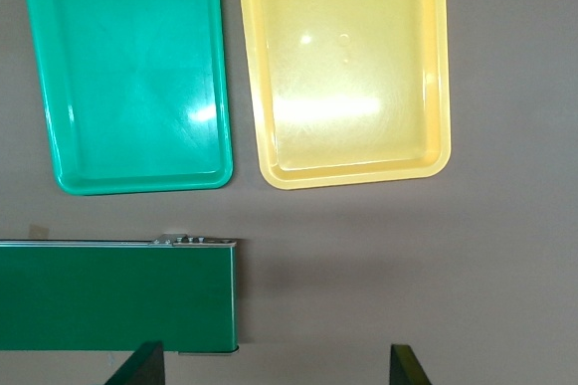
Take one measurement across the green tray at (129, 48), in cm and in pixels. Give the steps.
Actual size ≈ 25.0 cm
Opposite edges: (42, 86), (224, 72)
Size in pixels = √((224 - 42)² + (86 - 72)²) = 183 px
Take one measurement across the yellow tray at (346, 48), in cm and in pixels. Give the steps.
Actual size ≈ 26.4 cm
Opposite edges: (251, 81), (447, 75)
Size in pixels = √((447 - 251)² + (81 - 75)²) = 196 px
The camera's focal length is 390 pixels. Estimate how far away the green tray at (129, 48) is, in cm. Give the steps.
Depth = focal length × actual size / size in pixels = 390 × 25.0 / 183 = 53.3 cm
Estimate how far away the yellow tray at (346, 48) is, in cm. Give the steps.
Depth = focal length × actual size / size in pixels = 390 × 26.4 / 196 = 52.5 cm
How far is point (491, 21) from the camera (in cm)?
52.5
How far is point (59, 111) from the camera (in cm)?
53.5
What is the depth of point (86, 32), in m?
0.530
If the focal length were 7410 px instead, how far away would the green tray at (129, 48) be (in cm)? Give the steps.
Depth = focal length × actual size / size in pixels = 7410 × 25.0 / 183 = 1012.3 cm
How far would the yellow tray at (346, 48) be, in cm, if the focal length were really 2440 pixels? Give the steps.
Depth = focal length × actual size / size in pixels = 2440 × 26.4 / 196 = 328.7 cm
